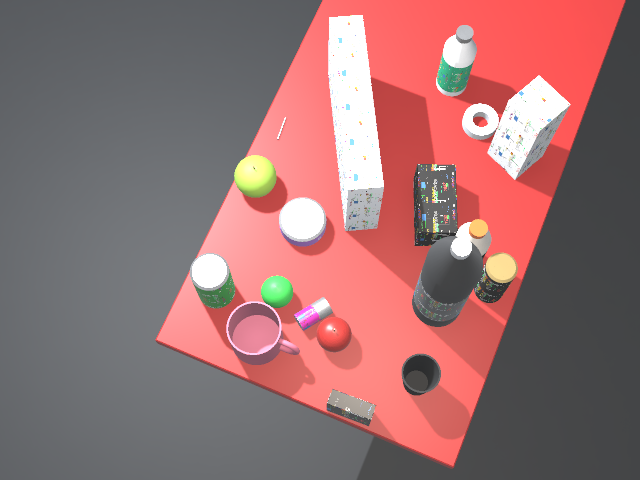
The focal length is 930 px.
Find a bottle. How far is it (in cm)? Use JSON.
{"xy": [446, 280], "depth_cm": 141.2}
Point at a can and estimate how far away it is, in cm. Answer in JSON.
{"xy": [212, 280], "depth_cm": 154.2}
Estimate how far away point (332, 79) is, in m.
1.678
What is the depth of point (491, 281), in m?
1.544
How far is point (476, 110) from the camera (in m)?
1.759
